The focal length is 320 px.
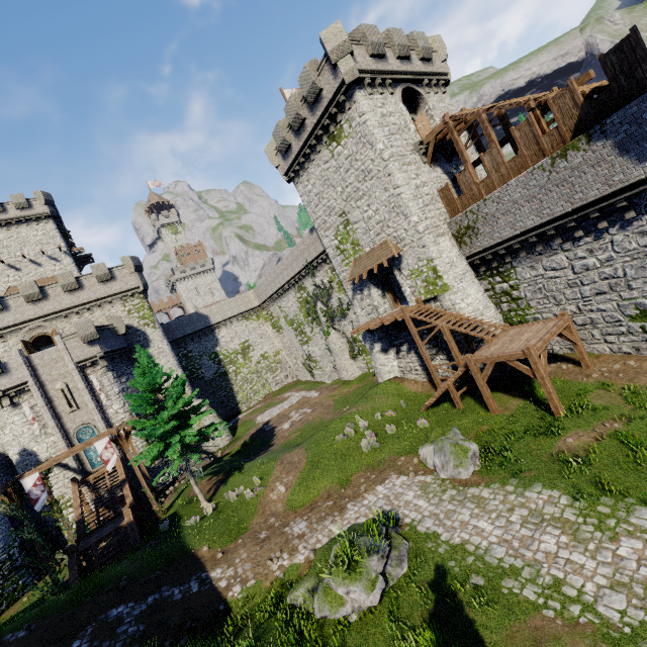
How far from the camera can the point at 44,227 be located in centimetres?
4191

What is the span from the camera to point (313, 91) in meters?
21.2

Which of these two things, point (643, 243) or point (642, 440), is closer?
point (642, 440)

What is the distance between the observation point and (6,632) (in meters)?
12.9

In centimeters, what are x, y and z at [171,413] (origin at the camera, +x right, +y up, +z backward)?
(-977, -581, -2078)

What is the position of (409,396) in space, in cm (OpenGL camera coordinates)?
(632, -536, -2364)

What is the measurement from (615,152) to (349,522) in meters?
18.1

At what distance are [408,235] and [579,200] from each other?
887cm

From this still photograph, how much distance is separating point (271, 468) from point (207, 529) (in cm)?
500

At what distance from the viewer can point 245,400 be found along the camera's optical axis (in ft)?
151

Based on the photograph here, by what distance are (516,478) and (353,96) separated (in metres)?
22.0

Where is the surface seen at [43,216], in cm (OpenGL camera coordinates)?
(-3613, 1379, -4181)

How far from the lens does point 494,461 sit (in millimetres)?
13328

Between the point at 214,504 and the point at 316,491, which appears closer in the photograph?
the point at 316,491

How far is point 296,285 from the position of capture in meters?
39.9

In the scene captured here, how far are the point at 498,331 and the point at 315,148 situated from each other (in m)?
18.2

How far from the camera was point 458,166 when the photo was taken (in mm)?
23219

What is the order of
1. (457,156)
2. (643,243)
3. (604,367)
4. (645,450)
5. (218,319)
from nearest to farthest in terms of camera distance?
1. (645,450)
2. (643,243)
3. (604,367)
4. (457,156)
5. (218,319)

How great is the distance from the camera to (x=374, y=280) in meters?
25.6

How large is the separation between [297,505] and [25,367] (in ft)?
85.7

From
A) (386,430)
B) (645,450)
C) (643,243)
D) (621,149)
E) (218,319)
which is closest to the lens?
(645,450)

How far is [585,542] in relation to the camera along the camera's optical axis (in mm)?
8664

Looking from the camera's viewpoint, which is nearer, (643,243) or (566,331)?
(643,243)
